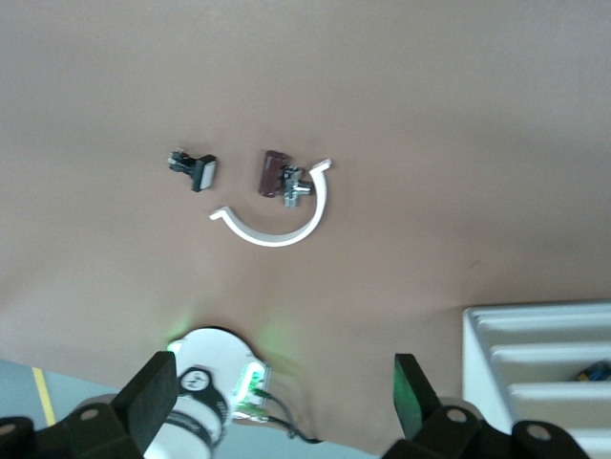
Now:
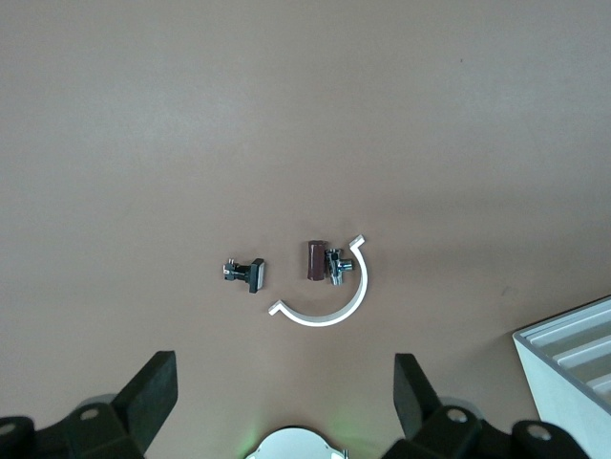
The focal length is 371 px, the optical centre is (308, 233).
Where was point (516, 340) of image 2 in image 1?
[466, 317]
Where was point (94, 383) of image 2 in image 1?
[34, 237]
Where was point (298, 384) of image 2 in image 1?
[232, 293]
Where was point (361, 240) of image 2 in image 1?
[326, 165]
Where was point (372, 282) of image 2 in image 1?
[329, 214]
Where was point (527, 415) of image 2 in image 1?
[452, 383]
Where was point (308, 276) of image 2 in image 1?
[259, 190]
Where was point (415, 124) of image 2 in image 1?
[432, 35]
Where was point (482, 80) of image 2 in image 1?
out of view
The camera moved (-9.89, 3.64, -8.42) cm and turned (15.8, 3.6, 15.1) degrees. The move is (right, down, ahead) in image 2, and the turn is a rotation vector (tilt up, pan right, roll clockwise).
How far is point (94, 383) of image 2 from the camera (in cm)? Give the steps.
Same point in image 1: (34, 237)
Lens distortion: small
Without the rotation = (34, 237) rotated by (-15.8, -3.6, -15.1) degrees = (0, 430)
Parallax in x = 0 - 94 = -94 px
Pixels from centre = 0 - 308 = -308 px
Depth = (focal length * move right - pixels from centre * move ahead) / parallax = (371 * (-9.89) - (-308) * (-8.42)) / (-94) = (-3669.19 - 2593.36) / (-94) = -6262.55 / (-94) = 66.6 cm
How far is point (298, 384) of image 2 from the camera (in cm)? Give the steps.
Same point in image 1: (232, 293)
Lens distortion: small
Without the rotation = (232, 293) rotated by (-15.8, -3.6, -15.1) degrees = (234, 430)
Parallax in x = 234 - 298 = -64 px
Pixels from centre = 234 - 308 = -74 px
Depth = (focal length * move right - pixels from centre * move ahead) / parallax = (371 * (-9.89) - (-74) * (-8.42)) / (-64) = (-3669.19 - 623.08) / (-64) = -4292.27 / (-64) = 67.1 cm
